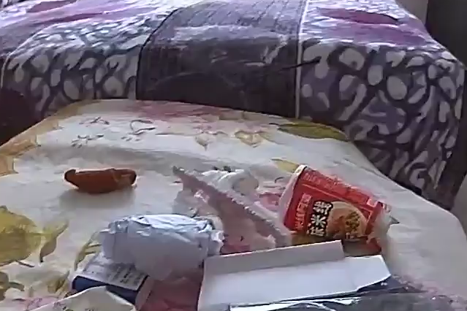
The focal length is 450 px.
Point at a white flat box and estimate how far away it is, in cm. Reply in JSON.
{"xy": [287, 275], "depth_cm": 31.7}
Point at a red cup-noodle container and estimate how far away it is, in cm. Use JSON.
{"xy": [331, 206], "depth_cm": 38.9}
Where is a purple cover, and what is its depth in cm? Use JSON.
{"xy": [156, 45], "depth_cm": 70.6}
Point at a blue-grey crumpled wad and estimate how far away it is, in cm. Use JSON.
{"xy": [156, 239], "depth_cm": 32.8}
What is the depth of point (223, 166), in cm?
50.8
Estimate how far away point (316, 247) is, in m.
0.33
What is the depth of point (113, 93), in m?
0.73
